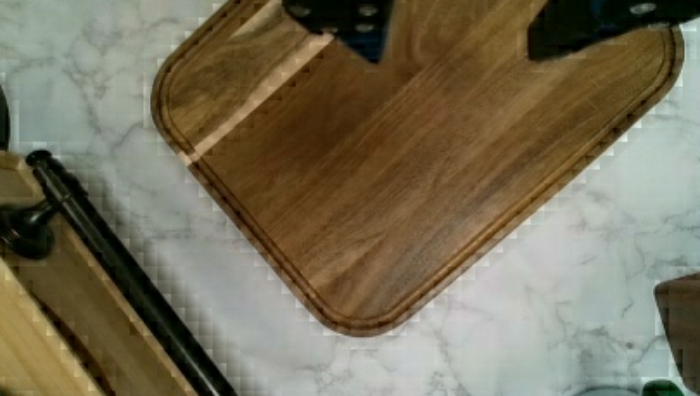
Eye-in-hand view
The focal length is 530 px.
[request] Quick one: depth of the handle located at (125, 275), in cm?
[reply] 38.8 centimetres
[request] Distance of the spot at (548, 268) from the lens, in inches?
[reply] 17.7 inches
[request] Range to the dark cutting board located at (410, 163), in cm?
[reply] 45.1 centimetres
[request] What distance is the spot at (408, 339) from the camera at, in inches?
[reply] 17.9 inches
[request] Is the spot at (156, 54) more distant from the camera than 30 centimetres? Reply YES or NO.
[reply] YES
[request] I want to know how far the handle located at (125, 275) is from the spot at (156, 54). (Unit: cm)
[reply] 21.6 centimetres
